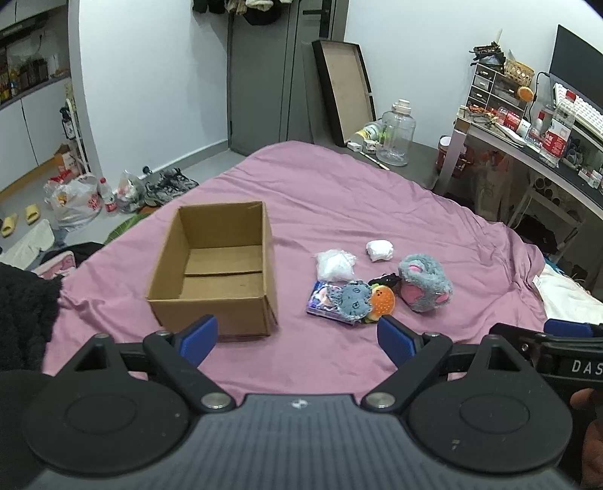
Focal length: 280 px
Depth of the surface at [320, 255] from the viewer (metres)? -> Roughly 0.458 m.
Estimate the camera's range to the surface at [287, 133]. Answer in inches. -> Roughly 57.4 in.
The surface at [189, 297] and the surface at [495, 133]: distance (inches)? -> Roughly 29.8 in.
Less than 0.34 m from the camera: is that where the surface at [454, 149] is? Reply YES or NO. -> NO.
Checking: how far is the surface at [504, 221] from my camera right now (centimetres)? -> Roughly 83.8 cm.
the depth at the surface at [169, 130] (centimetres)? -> Roughly 132.9 cm.
